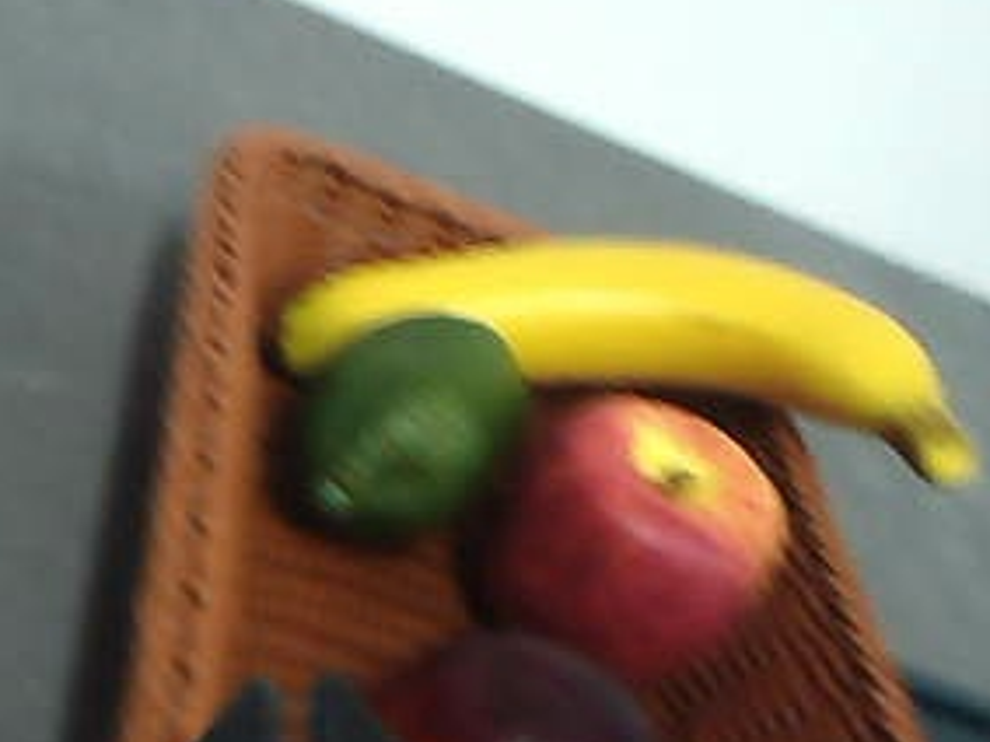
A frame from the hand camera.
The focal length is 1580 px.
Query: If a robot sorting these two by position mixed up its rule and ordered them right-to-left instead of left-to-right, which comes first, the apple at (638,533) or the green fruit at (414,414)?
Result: The apple.
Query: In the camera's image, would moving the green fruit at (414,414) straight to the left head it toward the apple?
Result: No.
